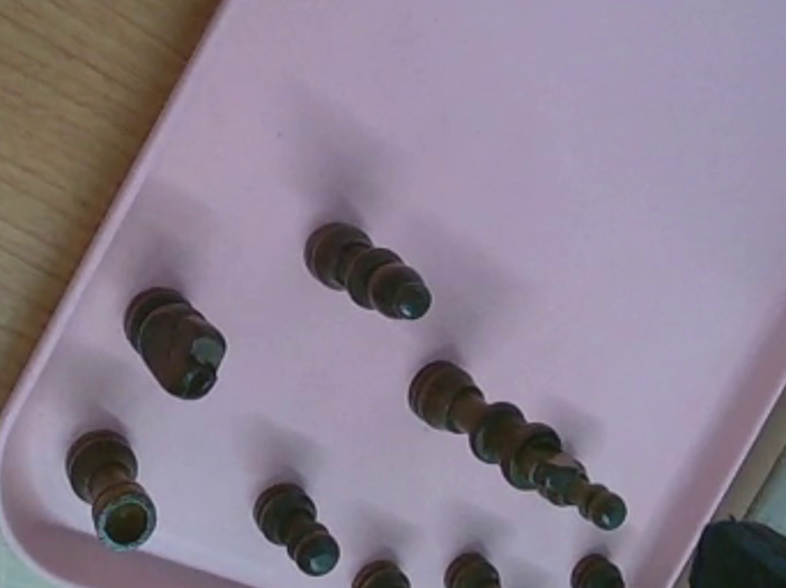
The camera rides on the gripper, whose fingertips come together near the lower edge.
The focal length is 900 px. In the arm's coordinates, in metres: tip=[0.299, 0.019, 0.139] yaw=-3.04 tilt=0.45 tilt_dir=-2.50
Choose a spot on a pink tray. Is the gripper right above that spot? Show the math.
Pink tray: pixel (578, 19)
Spot straight below the gripper: (80, 312)
Gap right in the picture ≈ 0.138 m
Gap up in the picture ≈ 0.065 m
Picture right, in the arm's axes = (cos(yaw), sin(yaw)) = (cos(-3.04), sin(-3.04)) = (-0.995, -0.101)
Picture up, in the arm's axes = (-sin(yaw), cos(yaw)) = (0.101, -0.995)
Move = gap right × picture right + gap up × picture up = 0.138 × (-0.995, -0.101) + 0.065 × (0.101, -0.995) = (-0.131, -0.079) m
New position = tip + move = (0.299, 0.019) + (-0.131, -0.079) = (0.168, -0.060) m
Distance to move = √((-0.131)² + (-0.079)²) = 0.153 m
Lined up (within 0.02 m)? 0.153 ≥ 0.02, so no
